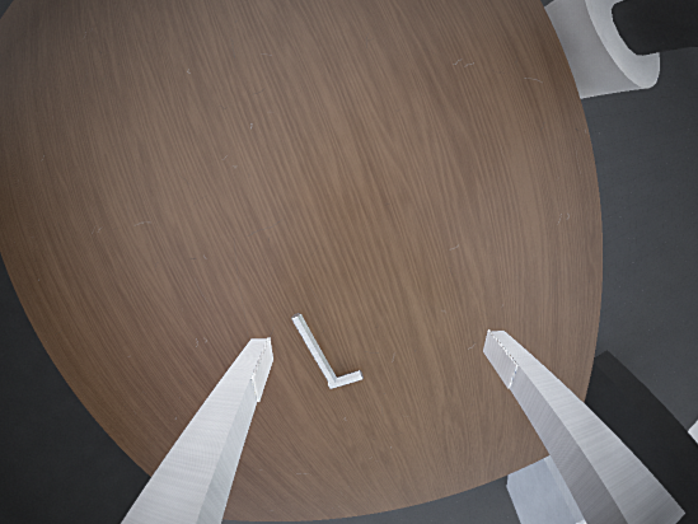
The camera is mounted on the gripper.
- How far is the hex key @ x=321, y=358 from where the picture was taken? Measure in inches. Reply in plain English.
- 6.7in from the camera.
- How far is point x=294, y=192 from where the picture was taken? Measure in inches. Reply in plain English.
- 5.8in from the camera.
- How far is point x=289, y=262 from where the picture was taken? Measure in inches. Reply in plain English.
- 6.2in from the camera.
